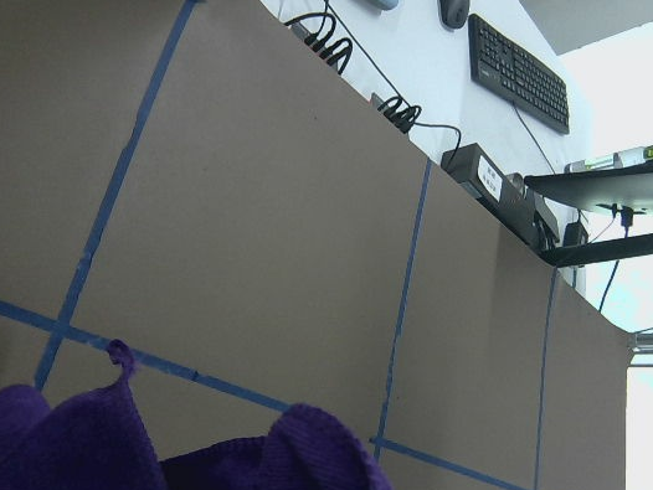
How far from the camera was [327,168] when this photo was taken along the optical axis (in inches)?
26.90

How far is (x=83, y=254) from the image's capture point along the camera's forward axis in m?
0.466

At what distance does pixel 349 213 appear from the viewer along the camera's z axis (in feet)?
2.294

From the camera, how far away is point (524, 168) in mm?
1284

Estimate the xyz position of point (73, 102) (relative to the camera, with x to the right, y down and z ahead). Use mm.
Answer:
(-208, -118, 478)

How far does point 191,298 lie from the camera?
20.88 inches

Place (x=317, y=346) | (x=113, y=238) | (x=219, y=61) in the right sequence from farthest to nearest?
(x=317, y=346) > (x=219, y=61) > (x=113, y=238)

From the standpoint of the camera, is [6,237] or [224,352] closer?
[6,237]

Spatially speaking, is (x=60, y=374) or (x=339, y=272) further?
(x=339, y=272)

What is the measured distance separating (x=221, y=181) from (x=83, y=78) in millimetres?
153

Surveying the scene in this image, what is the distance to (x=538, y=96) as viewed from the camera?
1358mm

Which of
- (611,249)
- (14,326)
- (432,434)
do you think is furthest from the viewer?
(611,249)

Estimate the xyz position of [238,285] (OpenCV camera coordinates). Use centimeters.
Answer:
(-8.6, 4.0, 57.0)

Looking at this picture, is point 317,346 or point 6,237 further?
point 317,346

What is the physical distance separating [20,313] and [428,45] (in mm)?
870

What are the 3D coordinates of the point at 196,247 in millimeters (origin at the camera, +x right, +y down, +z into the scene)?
(-121, 2, 541)

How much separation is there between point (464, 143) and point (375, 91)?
26.9 centimetres

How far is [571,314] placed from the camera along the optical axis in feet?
3.670

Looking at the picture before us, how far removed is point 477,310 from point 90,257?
59.3 centimetres

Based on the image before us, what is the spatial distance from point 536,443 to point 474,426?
19.5cm

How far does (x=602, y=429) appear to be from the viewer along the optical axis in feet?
3.771

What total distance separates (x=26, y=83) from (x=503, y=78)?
1.020 m

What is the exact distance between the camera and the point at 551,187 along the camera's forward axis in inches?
39.43
